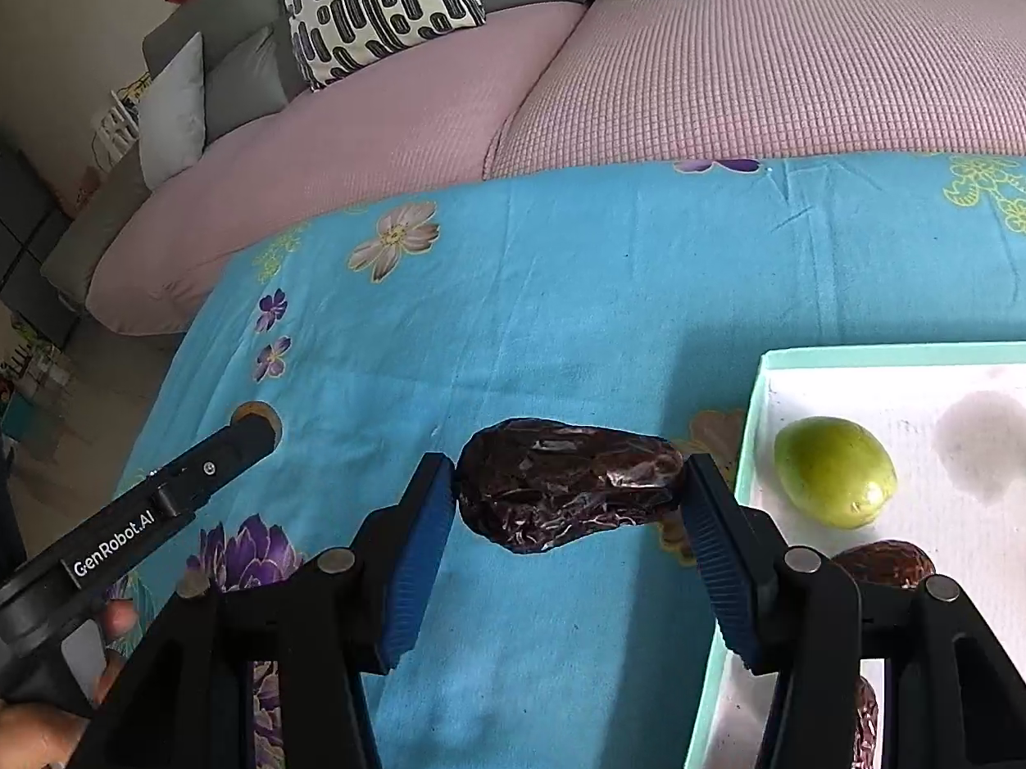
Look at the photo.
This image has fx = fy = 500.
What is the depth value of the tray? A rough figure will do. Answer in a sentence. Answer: I'd estimate 154mm.
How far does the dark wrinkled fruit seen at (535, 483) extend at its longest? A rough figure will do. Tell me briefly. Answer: Probably 50mm.
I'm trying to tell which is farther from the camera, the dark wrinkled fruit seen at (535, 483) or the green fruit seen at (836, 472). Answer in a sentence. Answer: That would be the green fruit.
